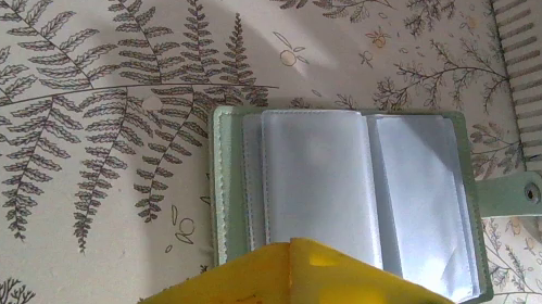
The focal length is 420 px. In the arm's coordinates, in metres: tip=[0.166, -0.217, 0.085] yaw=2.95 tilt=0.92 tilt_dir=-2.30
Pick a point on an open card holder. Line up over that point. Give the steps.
Open card holder: at (351, 193)
Going straight down, the gripper lands at: (177, 253)
Gap right in the image ≈ 0.067 m
Gap up in the image ≈ 0.023 m
Image right, in the arm's axes = (cos(yaw), sin(yaw)) = (cos(2.95), sin(2.95)) = (-0.982, 0.190)
Image up, in the arm's axes = (-sin(yaw), cos(yaw)) = (-0.190, -0.982)
Move = gap right · image right + gap up · image up = 0.067 · (-0.982, 0.190) + 0.023 · (-0.190, -0.982) = (-0.070, -0.010) m
Goal = tip + move = (0.166, -0.217) + (-0.070, -0.010) = (0.096, -0.227) m
Length of the move = √((-0.070)² + (-0.010)²) = 0.071 m
Lined up before the move (within 0.02 m)? 0.071 ≥ 0.02, so no
